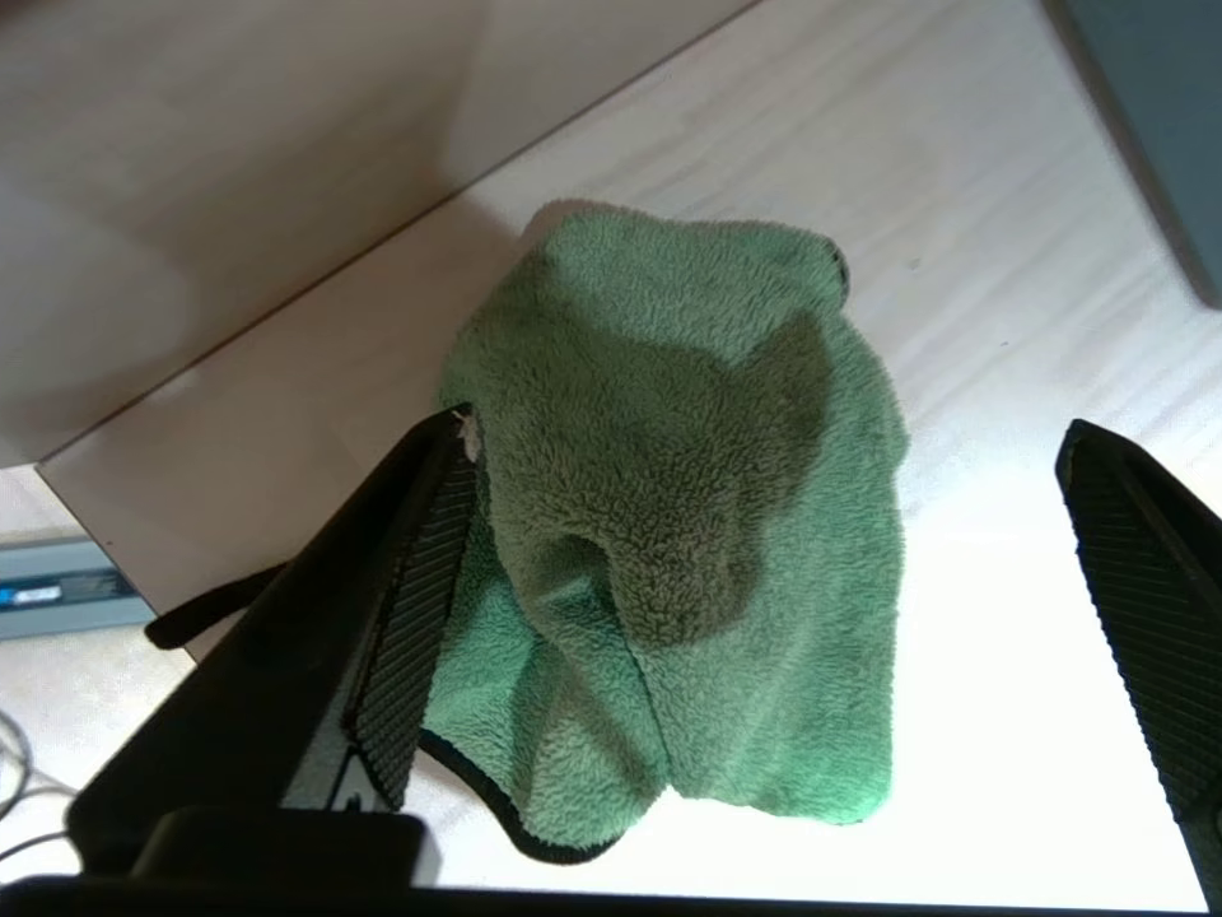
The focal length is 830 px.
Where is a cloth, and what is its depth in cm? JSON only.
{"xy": [668, 511], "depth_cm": 17.1}
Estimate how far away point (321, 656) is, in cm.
7.8
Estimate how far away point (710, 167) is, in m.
0.239
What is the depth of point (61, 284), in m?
0.136
